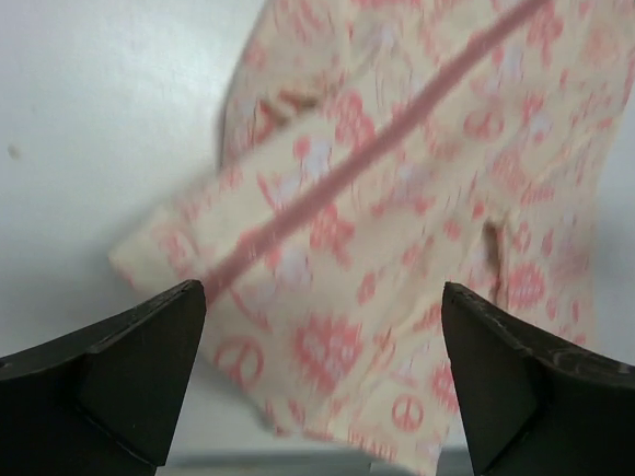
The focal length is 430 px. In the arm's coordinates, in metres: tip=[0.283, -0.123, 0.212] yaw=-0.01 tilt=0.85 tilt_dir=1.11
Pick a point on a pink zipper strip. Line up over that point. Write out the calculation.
Pink zipper strip: at (292, 218)
Where the gripper would land: (238, 245)
Gap right in the image ≈ 0.035 m
Gap up in the image ≈ 0.015 m
Image right, in the arm's axes = (cos(yaw), sin(yaw)) = (cos(-0.01), sin(-0.01)) = (1.000, -0.010)
Image up, in the arm's axes = (-sin(yaw), cos(yaw)) = (0.010, 1.000)
Move = gap right * image right + gap up * image up = 0.035 * (1.000, -0.010) + 0.015 * (0.010, 1.000) = (0.035, 0.015) m
New position = tip + move = (0.283, -0.123) + (0.035, 0.015) = (0.318, -0.108) m
Distance to move = sqrt(0.035^2 + 0.015^2) = 0.038 m
Already lined up (within 0.02 m)? 0.038 >= 0.02, so no
